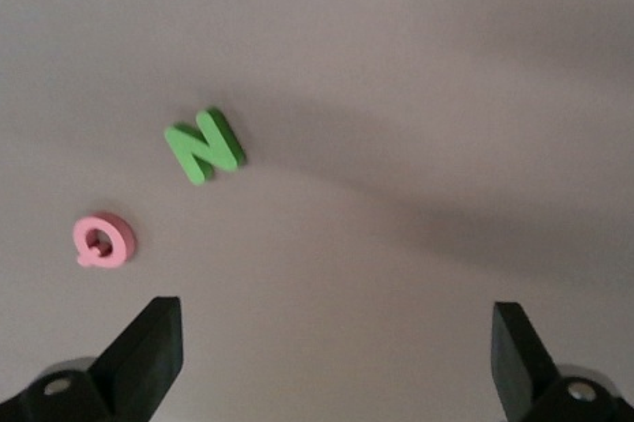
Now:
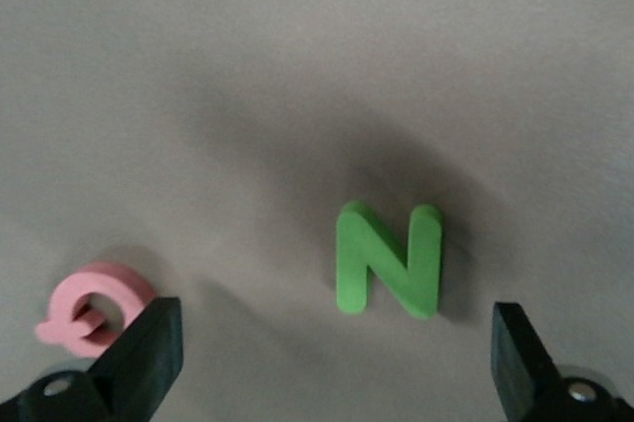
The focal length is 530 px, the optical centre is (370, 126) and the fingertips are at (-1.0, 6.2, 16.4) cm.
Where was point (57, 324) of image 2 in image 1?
[83, 252]
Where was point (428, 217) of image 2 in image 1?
[202, 111]
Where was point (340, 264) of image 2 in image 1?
[179, 159]
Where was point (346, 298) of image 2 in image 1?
[193, 176]
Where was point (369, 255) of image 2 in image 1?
[188, 146]
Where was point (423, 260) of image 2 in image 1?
[215, 137]
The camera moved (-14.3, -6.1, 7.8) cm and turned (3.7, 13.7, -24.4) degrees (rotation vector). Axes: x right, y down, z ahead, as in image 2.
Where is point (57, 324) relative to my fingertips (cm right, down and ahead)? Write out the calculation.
Match in image 1: (83, 252)
Lens distortion: small
With the camera's turn undone = (83, 252) rotated by (-3.7, -13.7, 24.4) degrees = (-154, 128)
Disparity in x = -154 − 57 = -211 px
Pixels from centre = -154 − 370 = -524 px
Depth = (focal length × move right − pixels from centre × move ahead) ÷ disparity = (530 × (-14.3) − (-524) × 7.8) ÷ (-211) = (-7579 − (-4087.2)) ÷ (-211) = -3491.8 ÷ (-211) = 16.5 cm
Right of the camera ≈ -9.9 cm
Down from the camera ≈ 6.2 cm
From the fingertips = (right, down, depth) − fingertips = (-9.9, 6.2, 16.5) − (-1.0, 6.2, 16.4) = (-8.9, 0.0, 0.1) cm
Between the fingers? no
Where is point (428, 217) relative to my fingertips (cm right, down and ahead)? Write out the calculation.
Match in image 1: (202, 111)
Lens distortion: small
With the camera's turn undone = (202, 111) rotated by (-3.7, -13.7, 24.4) degrees = (70, 41)
Disparity in x = 70 − 428 = -358 px
Pixels from centre = 70 − 370 = -300 px
Depth = (focal length × move right − pixels from centre × move ahead) ÷ disparity = (530 × (-14.3) − (-300) × 7.8) ÷ (-358) = (-7579 − (-2340)) ÷ (-358) = -5239 ÷ (-358) = 14.6 cm
Right of the camera = (x − centre x) × depth ÷ focal length = (428 − 370) × 14.6 ÷ 530 = 1.6 cm
Down from the camera = (y − centre y) × depth ÷ focal length = (217 − 126) × 14.6 ÷ 530 = 2.5 cm
From the fingertips = (right, down, depth) − fingertips = (1.6, 2.5, 14.6) − (-1.0, 6.2, 16.4) = (2.6, -3.7, -1.8) cm
Between the fingers? no
